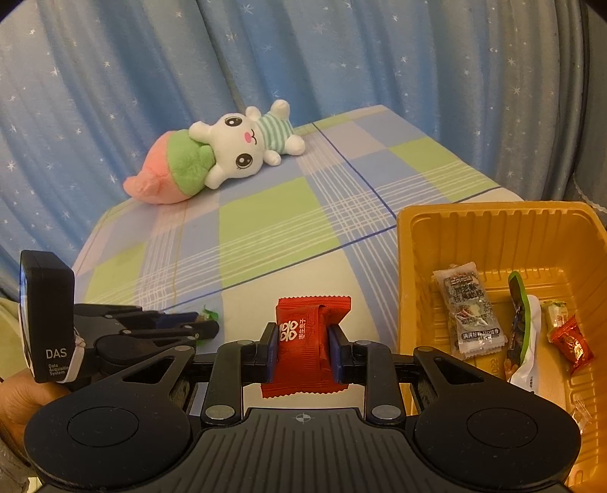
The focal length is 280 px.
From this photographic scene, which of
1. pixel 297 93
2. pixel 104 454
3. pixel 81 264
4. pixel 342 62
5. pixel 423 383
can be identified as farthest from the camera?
pixel 297 93

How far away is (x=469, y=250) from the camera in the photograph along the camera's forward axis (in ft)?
0.756

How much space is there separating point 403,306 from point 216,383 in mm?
141

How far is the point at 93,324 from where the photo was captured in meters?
0.190

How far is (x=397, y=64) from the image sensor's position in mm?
610

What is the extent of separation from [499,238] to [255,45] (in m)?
0.660

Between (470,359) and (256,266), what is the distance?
0.249 m

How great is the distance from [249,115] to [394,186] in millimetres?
287

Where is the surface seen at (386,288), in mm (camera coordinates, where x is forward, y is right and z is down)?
(267, 82, 25)

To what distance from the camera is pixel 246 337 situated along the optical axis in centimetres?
27.5

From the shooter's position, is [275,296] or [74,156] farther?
[74,156]

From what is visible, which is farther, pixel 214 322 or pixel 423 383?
pixel 214 322

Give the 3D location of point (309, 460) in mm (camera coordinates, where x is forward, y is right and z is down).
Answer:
(43, 1, 36)

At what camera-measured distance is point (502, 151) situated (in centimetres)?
87.7

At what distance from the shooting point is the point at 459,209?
21.7 centimetres

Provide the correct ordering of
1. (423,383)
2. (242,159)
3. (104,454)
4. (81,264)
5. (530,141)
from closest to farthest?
(104,454), (423,383), (242,159), (81,264), (530,141)

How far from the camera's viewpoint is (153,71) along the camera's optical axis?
532 mm

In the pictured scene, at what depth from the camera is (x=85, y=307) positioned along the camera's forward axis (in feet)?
0.709

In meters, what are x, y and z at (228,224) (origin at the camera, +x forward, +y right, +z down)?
(0.409, -0.108, -0.056)

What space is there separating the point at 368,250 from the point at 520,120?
3.350 feet

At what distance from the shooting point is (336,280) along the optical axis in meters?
0.290

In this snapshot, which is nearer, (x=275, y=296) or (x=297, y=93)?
(x=275, y=296)

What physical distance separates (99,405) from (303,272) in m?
0.267
